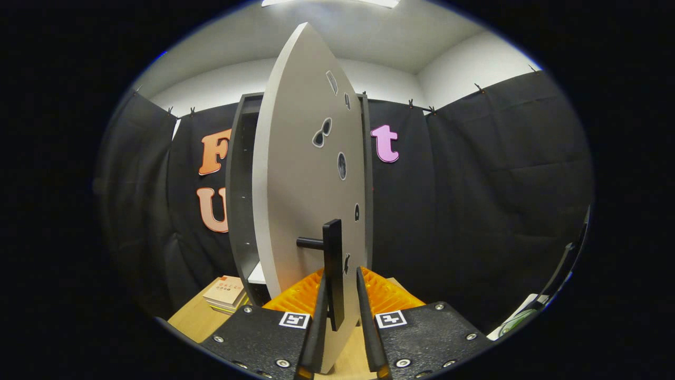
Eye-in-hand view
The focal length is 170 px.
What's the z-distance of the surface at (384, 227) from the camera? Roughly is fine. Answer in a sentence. Looking through the camera, the surface at (384, 227) is about 103 centimeters away.
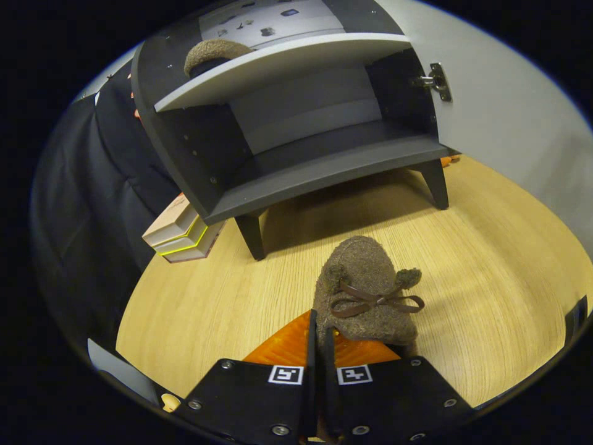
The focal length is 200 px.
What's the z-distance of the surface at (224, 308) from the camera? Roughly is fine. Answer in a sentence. Looking through the camera, the surface at (224, 308) is about 25 centimeters away.
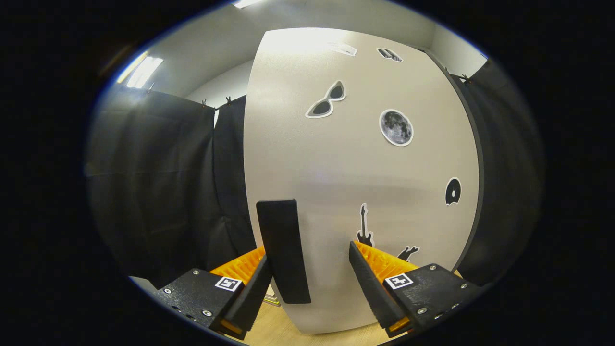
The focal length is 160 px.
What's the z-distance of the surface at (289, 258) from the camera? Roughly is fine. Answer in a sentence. Looking through the camera, the surface at (289, 258) is about 11 centimeters away.
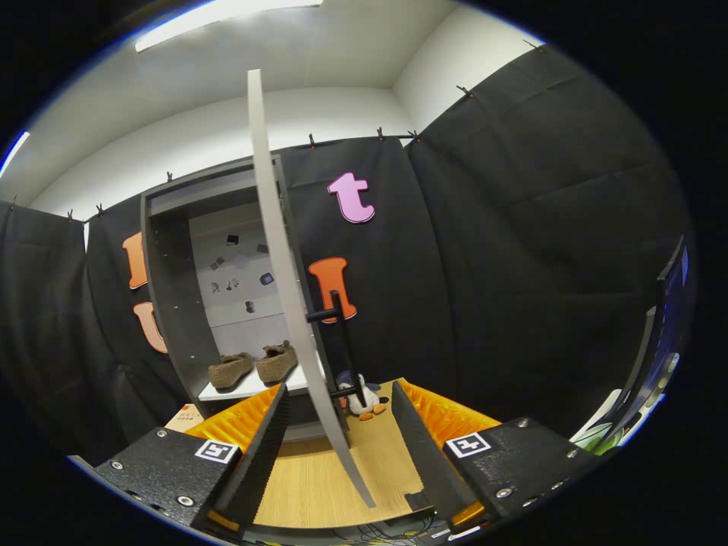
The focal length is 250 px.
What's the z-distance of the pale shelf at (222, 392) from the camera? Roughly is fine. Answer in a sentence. Looking through the camera, the pale shelf at (222, 392) is about 47 centimeters away.
